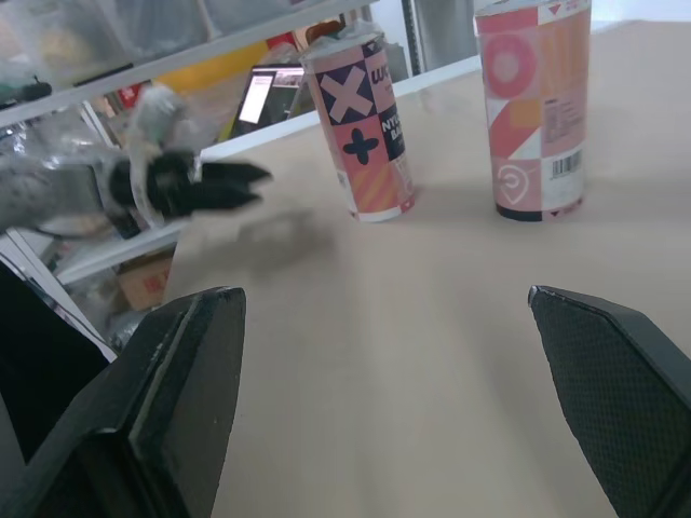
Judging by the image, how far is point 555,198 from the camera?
0.982 ft

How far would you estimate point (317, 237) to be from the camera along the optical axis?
1.250 feet

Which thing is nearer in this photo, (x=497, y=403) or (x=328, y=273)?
(x=497, y=403)

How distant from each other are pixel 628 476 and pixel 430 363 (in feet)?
0.539

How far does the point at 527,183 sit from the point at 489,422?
7.02 inches

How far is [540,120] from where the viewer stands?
272mm

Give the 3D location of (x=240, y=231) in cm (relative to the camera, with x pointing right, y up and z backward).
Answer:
(-11.0, 2.9, -43.9)

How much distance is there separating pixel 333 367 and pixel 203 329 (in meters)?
0.186

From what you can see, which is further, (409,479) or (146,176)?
(146,176)

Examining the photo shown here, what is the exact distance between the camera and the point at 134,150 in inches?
14.99

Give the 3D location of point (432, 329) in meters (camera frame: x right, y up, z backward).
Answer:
(0.051, -0.042, -0.251)

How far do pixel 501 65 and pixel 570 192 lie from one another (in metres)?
0.102

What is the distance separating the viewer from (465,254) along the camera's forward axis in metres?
0.303

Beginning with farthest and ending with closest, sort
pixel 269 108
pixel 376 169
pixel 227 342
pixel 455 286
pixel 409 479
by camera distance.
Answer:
pixel 269 108, pixel 376 169, pixel 455 286, pixel 409 479, pixel 227 342

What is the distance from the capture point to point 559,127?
0.898 ft

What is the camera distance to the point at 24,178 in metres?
0.384

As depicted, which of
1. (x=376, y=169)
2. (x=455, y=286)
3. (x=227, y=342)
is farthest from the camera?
(x=376, y=169)

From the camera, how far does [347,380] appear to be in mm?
236

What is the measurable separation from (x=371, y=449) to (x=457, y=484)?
4.2cm

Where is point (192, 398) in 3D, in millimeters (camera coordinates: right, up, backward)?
(-23, -21, -63)

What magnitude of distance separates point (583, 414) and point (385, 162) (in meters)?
0.293

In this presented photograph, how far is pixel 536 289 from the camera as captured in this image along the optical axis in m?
0.097

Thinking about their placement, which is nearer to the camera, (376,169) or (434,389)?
(434,389)
